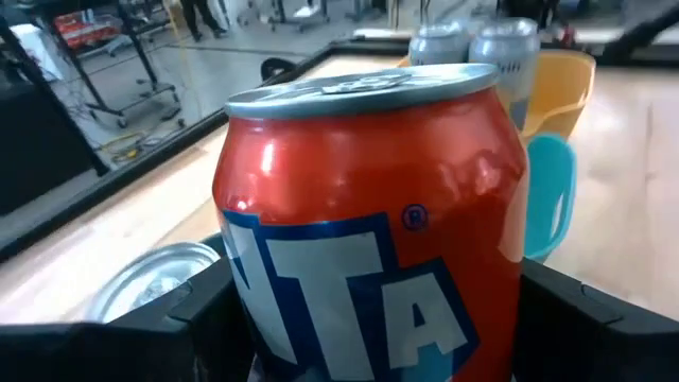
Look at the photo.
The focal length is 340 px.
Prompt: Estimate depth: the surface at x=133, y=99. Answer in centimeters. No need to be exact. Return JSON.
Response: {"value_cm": 287}

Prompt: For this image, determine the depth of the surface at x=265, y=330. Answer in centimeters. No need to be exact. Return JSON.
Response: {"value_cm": 7}

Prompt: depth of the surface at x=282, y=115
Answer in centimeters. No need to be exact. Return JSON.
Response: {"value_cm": 6}

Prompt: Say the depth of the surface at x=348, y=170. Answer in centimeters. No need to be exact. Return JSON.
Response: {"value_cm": 6}

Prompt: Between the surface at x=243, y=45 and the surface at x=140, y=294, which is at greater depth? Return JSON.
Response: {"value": "surface at x=243, y=45"}

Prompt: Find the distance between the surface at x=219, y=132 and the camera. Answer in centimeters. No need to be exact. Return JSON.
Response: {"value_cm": 53}

